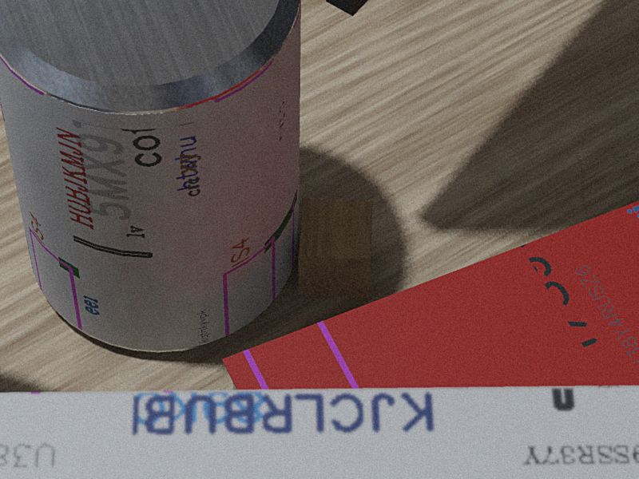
[INFO] estimated depth of the can seen at x=155, y=160: 44.2 cm
[INFO] range the can seen at x=155, y=160 to the surface at x=529, y=350: 11.3 cm
[INFO] Euclidean distance the surface at x=418, y=410 to the surface at x=482, y=258: 26.9 cm
[INFO] camera-to-surface at x=529, y=350 distance: 49.0 cm
[INFO] camera depth of the surface at x=482, y=258: 53.4 cm
